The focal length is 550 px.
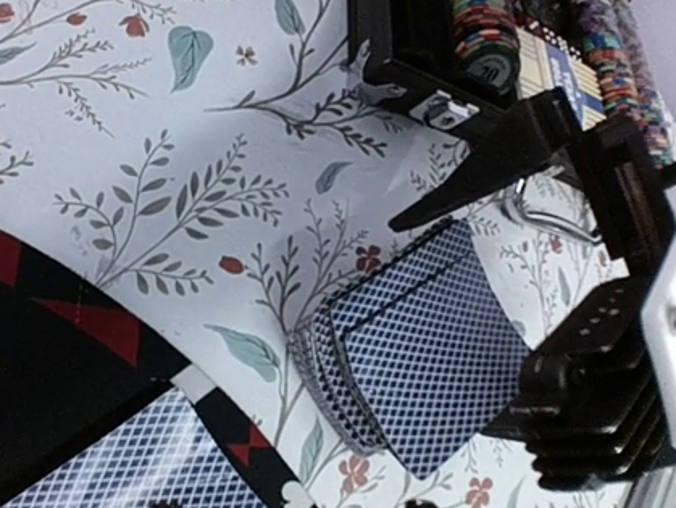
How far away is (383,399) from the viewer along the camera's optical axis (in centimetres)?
19.1

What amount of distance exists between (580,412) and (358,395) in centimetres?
10.1

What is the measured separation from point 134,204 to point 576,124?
151 mm

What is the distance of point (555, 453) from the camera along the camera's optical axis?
104mm

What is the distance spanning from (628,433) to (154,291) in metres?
0.149

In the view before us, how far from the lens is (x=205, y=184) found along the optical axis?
7.86 inches

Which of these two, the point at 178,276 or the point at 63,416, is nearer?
the point at 63,416

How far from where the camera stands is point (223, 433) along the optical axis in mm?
178

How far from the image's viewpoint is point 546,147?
5.99 inches

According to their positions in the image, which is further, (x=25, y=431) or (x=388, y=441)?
(x=388, y=441)

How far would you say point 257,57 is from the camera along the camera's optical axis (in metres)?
0.226

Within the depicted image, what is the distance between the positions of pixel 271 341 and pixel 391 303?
4.6 centimetres

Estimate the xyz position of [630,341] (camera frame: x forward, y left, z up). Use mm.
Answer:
(100, -59, -17)

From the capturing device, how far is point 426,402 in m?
0.199

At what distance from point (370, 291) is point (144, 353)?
8.0 centimetres

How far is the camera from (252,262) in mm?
203

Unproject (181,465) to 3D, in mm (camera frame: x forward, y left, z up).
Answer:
(167, 51, -70)

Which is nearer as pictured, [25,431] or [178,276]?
[25,431]

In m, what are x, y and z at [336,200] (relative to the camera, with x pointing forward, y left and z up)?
(0.230, 0.001, 0.022)

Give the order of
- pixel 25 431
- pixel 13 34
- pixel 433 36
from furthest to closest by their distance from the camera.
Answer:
pixel 433 36 → pixel 13 34 → pixel 25 431

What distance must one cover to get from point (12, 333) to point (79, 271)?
31 mm

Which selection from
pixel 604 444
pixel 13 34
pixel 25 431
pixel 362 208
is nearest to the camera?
pixel 604 444

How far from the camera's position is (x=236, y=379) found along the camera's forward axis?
18.9cm
